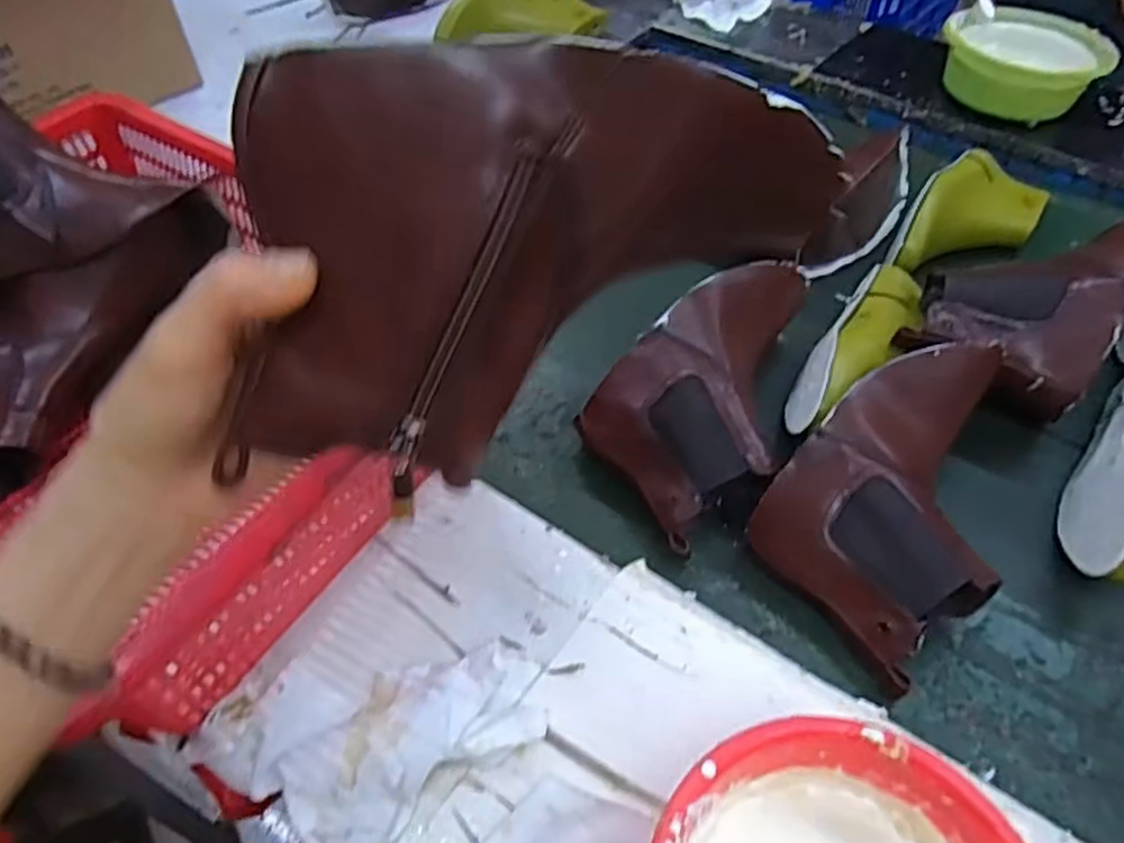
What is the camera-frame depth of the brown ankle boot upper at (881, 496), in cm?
57.1
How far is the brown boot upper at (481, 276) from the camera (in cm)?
28.8
